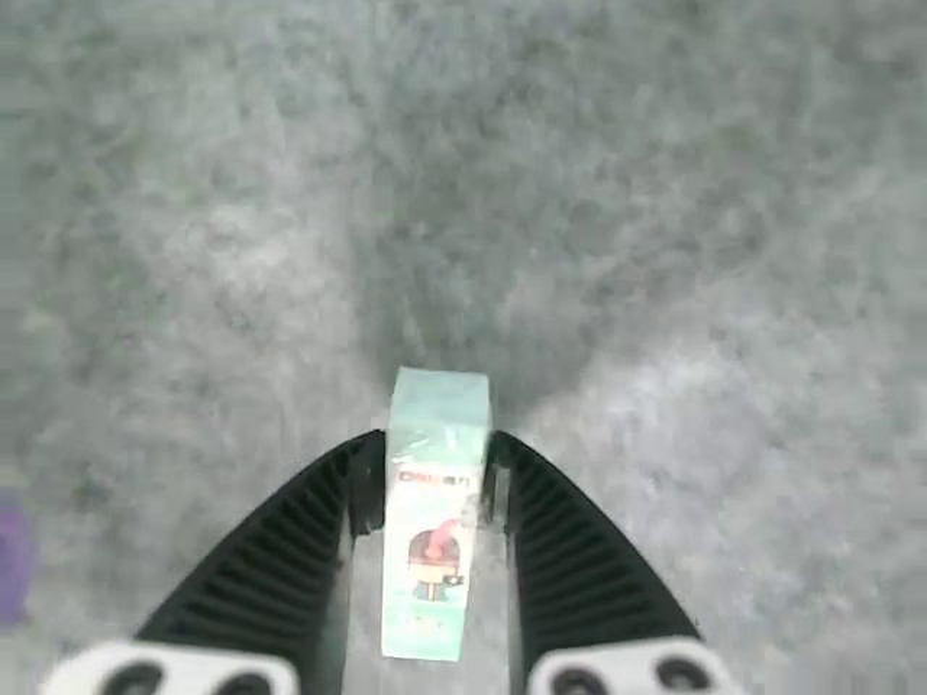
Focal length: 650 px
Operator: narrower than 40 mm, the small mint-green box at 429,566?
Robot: Yes
